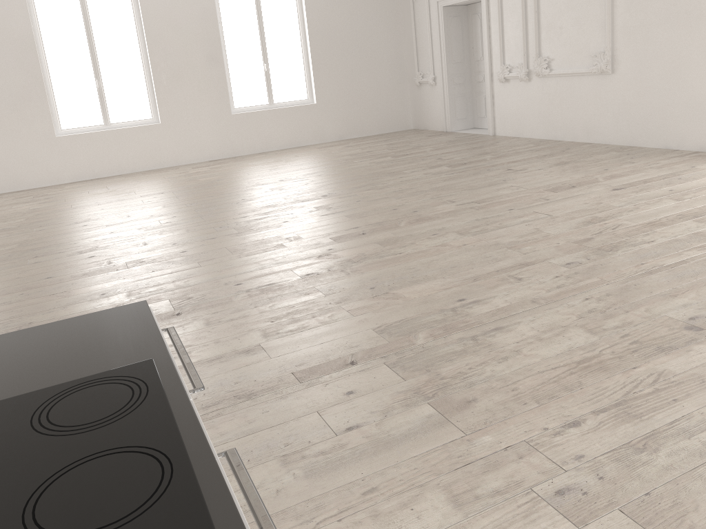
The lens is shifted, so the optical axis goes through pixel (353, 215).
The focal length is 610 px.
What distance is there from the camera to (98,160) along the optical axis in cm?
1095

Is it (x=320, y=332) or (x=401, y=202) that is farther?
(x=401, y=202)

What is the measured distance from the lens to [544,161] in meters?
7.96

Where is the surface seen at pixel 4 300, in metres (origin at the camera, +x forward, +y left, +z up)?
(4.62, 2.64, -0.64)

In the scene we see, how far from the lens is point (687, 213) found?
16.4 feet

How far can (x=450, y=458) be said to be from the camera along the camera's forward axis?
2245 mm

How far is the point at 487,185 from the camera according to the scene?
686 cm

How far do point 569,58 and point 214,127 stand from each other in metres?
6.49

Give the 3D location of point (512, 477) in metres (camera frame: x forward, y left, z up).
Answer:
(2.11, -0.55, -0.91)

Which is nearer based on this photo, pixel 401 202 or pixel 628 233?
pixel 628 233

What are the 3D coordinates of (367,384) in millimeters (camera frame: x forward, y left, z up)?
(2830, -66, -785)

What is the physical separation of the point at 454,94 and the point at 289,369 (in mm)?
9958

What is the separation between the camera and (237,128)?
1193cm

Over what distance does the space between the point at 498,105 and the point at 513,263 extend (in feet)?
23.3

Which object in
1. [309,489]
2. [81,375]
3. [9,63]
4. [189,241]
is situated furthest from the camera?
[9,63]

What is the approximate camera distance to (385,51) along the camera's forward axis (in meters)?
13.0

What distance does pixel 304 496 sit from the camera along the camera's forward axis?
212cm

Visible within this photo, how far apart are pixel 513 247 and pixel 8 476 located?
160 inches

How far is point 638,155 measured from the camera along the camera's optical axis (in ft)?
25.3

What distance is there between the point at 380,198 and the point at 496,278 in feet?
9.57

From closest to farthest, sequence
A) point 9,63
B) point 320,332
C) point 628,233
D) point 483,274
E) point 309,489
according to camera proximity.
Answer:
point 309,489
point 320,332
point 483,274
point 628,233
point 9,63

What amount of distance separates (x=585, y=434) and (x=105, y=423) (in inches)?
73.9
